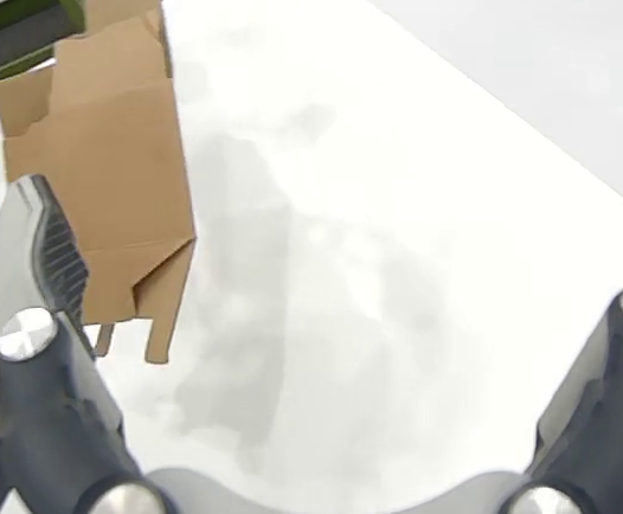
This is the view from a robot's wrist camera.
[INFO] distance between the carton @ (103, 142) and the surface at (149, 242) (m): 0.057
[INFO] the carton @ (103, 142) observed depth (m): 0.291
[INFO] farther from lens, the surface at (149, 242) or the surface at (331, 117): surface at (331, 117)
[INFO] foreground pick, the surface at (384, 418) vs the surface at (571, 89): surface at (384, 418)
[INFO] camera depth of the surface at (482, 426) (m): 0.340
